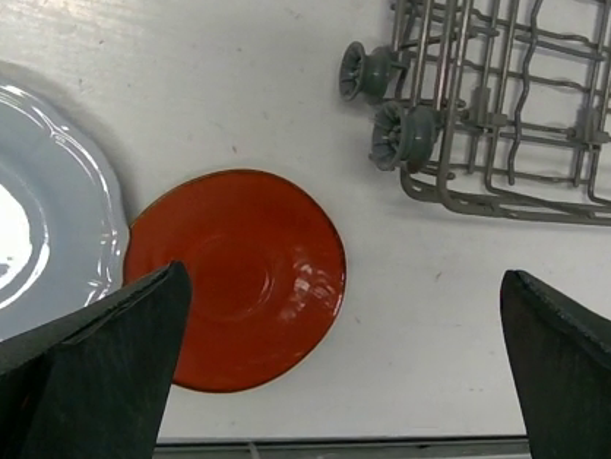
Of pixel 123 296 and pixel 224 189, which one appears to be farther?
pixel 224 189

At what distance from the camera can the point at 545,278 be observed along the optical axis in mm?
384

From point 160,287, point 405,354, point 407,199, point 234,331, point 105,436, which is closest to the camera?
point 105,436

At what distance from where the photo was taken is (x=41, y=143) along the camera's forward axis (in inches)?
11.06

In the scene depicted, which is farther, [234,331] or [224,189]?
[234,331]

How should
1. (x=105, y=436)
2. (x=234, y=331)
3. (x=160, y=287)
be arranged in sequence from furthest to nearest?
(x=234, y=331), (x=160, y=287), (x=105, y=436)

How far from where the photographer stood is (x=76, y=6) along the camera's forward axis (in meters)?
0.272

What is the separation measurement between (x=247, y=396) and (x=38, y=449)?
25.8 cm

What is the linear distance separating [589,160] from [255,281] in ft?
0.787

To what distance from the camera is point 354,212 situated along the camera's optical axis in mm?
333

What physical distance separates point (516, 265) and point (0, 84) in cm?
31.1

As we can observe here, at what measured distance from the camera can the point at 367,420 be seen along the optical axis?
0.364 meters

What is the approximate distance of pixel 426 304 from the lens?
0.360m

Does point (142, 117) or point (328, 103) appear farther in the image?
point (328, 103)

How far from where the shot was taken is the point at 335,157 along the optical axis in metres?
0.322

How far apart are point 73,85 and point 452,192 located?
206 millimetres

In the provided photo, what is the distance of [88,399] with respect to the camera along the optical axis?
10.2cm

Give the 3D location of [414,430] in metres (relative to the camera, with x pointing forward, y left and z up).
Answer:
(0.377, -0.072, -0.133)

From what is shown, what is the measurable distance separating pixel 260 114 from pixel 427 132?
0.356 ft

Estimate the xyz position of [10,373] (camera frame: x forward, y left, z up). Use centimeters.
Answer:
(8.5, 4.1, -2.0)

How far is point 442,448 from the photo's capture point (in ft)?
1.266

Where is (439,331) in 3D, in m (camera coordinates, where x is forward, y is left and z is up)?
(0.367, -0.087, -0.066)
